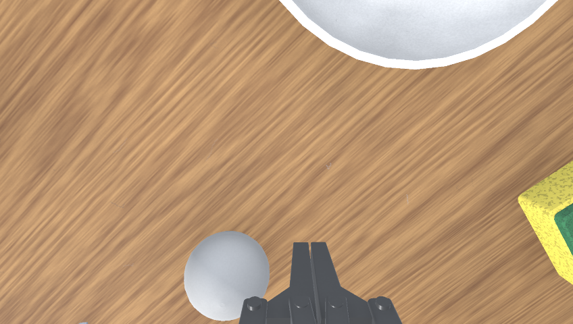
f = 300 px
> i need the depth for the ball seen at column 226, row 274
Tell me briefly.
About 135 mm.
> At what distance from the camera does the surface at column 543, row 241 appear? Tell me briefly.
Around 182 mm.
> Checking: how far is the surface at column 443, row 311 from my camera right now? Tell me briefly.
The surface at column 443, row 311 sits about 200 mm away.
> At what distance from the camera does the surface at column 56, row 163 appear? Tell me briefly.
Looks like 153 mm.
> Would the surface at column 421, row 82 be farther from the viewpoint than the surface at column 492, row 204? Answer yes or no.
No.
> Estimate depth: the surface at column 337, row 206. Tell me briefly.
I'd say 171 mm.
> Give the depth of the surface at column 365, row 278 relative to the camera. Tell me briefly.
Its depth is about 188 mm.
> So how far is the surface at column 492, row 204 from the surface at column 337, row 206? Tell me briefly.
Estimated: 93 mm.
